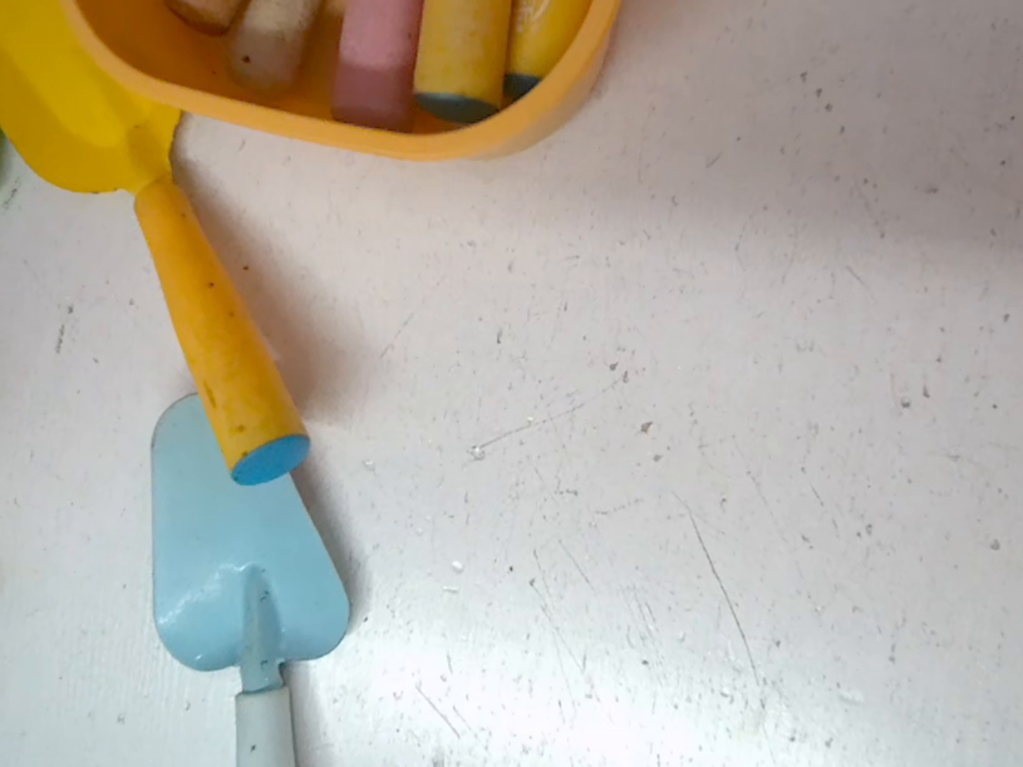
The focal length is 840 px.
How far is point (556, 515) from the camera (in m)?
0.28
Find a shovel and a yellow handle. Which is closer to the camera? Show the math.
Shovel: at (91, 137), depth ~ 30.8 cm
Yellow handle: at (250, 409), depth ~ 25.4 cm
Depths: 25.4 < 30.8
Closer to the camera: yellow handle
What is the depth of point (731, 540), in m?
0.26
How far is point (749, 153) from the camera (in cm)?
26.1
